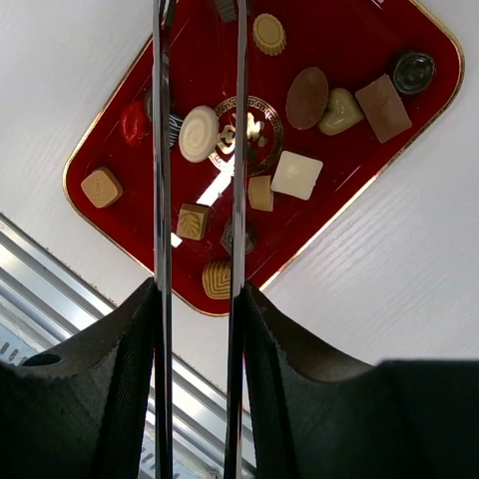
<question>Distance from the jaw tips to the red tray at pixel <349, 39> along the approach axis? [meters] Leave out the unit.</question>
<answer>0.168</answer>
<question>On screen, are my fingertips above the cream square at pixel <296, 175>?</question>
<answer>No.</answer>
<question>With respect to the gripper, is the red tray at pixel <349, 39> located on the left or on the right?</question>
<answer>right</answer>
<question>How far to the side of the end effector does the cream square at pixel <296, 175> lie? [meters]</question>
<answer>0.062 to the right</answer>
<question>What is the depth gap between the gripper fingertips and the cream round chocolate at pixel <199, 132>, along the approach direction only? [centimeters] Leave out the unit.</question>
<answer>14.2</answer>
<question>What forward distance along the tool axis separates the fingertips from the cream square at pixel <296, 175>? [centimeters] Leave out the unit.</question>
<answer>11.5</answer>
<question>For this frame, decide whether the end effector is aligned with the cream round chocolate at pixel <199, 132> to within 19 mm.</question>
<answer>No.</answer>
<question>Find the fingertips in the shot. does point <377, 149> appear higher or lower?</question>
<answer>Higher.</answer>
